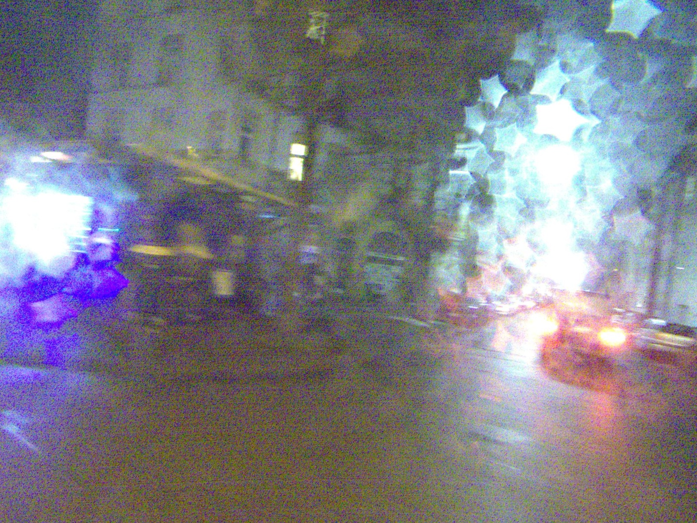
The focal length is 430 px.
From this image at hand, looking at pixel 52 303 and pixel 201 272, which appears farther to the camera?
pixel 52 303

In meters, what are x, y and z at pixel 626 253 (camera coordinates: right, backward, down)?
(39.25, -60.95, -1.04)

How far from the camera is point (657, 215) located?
42999 millimetres

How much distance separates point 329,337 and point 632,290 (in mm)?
53769

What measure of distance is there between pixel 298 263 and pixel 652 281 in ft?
146

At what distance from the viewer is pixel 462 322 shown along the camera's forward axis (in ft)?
59.3

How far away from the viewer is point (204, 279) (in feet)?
25.8

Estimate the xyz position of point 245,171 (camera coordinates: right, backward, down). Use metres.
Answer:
(-4.78, -19.98, -4.01)

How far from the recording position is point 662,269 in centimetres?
3800

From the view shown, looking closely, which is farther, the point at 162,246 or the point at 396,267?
the point at 396,267

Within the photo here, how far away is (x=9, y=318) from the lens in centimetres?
645

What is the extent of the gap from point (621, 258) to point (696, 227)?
46.8 m

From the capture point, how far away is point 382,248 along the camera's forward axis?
93.6 ft

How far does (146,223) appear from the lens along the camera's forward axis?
7849 millimetres

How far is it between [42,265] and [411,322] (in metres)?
10.3

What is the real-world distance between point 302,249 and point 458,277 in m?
27.9

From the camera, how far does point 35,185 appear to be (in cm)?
853

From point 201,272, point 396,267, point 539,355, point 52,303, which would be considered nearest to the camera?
point 201,272

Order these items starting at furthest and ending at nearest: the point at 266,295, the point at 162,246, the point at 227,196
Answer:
the point at 266,295, the point at 227,196, the point at 162,246

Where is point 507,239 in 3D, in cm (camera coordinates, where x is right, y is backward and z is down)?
(2149, -5823, -280)

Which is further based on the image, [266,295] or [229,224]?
[266,295]

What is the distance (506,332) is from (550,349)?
4368 mm

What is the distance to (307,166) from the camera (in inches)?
311
